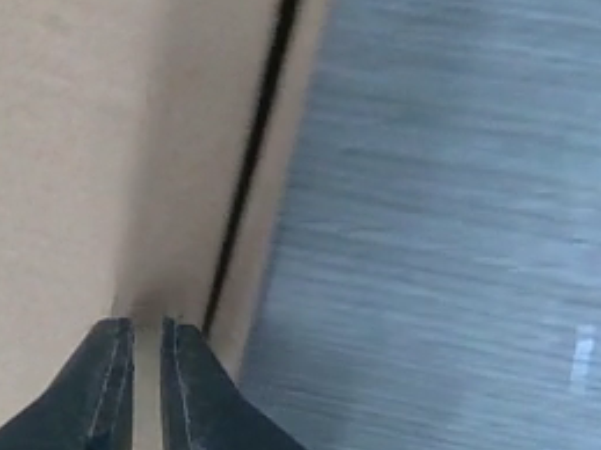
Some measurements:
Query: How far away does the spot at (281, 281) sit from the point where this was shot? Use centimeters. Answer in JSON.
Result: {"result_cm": 21.5}
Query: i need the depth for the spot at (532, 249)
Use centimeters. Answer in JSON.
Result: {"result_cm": 20.9}
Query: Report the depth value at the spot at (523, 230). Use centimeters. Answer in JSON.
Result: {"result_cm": 20.8}
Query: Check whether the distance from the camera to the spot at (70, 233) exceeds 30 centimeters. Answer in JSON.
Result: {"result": false}
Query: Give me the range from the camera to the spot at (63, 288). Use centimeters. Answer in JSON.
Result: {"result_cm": 20.9}
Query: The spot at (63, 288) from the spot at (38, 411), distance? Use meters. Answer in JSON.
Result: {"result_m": 0.112}
